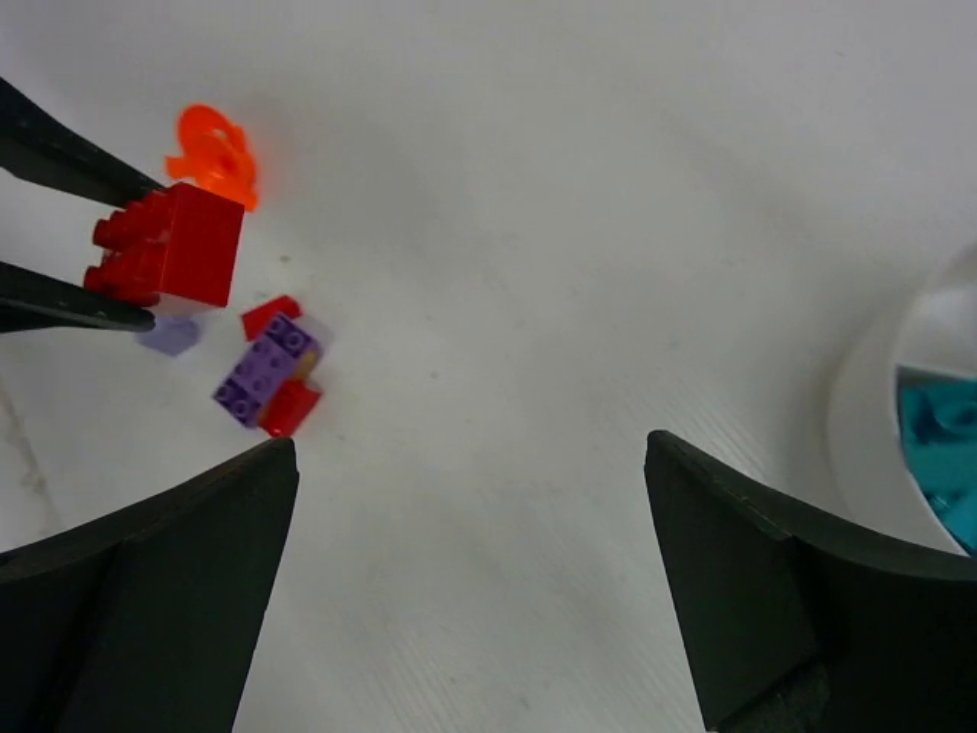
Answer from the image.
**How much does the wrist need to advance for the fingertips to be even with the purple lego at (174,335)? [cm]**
17.6 centimeters.

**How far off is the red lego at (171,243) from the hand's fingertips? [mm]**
102 millimeters.

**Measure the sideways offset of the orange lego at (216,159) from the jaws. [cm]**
Left: 17.2 centimeters.

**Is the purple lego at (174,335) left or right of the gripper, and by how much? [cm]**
Left: 19.1 centimeters.

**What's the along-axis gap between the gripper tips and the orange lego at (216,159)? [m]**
0.274 meters.

